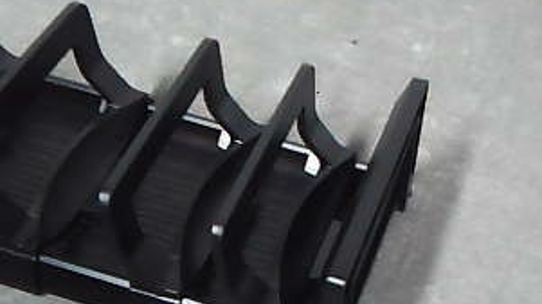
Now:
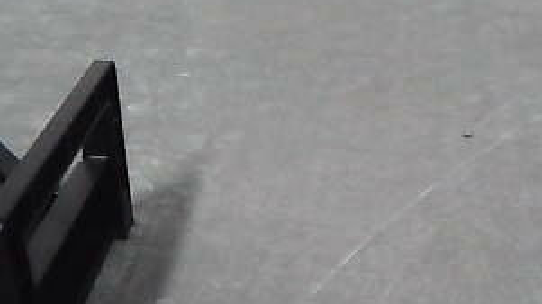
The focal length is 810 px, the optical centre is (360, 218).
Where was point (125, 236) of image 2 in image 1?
[402, 208]
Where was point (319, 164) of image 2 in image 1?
out of view
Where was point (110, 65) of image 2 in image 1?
[427, 84]
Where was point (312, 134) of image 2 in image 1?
out of view
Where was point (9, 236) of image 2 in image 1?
[347, 288]
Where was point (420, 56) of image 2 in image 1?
out of view
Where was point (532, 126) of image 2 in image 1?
out of view
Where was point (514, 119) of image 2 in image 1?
out of view
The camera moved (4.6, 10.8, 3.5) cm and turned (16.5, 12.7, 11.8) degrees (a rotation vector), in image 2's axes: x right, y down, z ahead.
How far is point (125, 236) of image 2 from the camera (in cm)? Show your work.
Match in image 1: (402, 208)
Lens distortion: small
Without the rotation = (402, 208) rotated by (-16.5, -12.7, -11.8) degrees = (241, 458)
Parallax in y = 458 - 236 = 222 px
Pixels from centre = 458 - 218 = 240 px
Depth = (focal length · move down - pixels from centre · move ahead) / parallax = (810 · 10.8 - 240 · 3.5) / 222 = (8748 - 840) / 222 = 7908 / 222 = 35.6 cm
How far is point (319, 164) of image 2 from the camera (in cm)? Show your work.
Match in image 1: out of view, so can't triangulate
Depth by eye ≈ 41.7 cm
